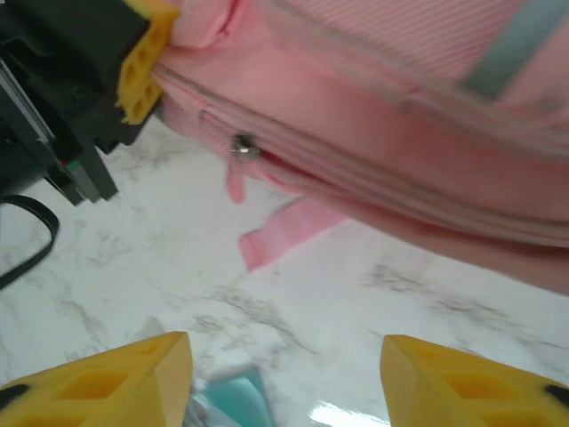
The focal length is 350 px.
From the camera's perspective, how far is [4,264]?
47.5cm

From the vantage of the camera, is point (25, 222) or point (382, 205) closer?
point (382, 205)

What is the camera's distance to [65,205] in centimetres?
39.8

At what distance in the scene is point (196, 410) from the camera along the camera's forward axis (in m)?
0.270

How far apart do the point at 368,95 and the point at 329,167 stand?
2.7cm

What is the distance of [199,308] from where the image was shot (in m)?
0.277

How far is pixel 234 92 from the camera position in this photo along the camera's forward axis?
0.143m

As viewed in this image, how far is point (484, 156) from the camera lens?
0.094 meters

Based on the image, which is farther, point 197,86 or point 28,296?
point 28,296

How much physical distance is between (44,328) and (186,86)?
392 millimetres

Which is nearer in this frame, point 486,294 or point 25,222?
point 486,294

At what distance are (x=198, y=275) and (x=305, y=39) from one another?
21.1 cm

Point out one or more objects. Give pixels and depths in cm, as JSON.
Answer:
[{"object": "bag", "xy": [400, 107], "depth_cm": 10.1}]

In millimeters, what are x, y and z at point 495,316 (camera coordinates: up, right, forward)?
(-49, 104, 171)

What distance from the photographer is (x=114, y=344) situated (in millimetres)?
333

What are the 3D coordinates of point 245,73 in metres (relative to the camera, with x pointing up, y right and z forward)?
(0.057, -0.016, 0.140)

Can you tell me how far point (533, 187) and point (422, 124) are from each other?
0.108ft

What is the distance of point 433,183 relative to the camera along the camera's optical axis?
10.5 centimetres
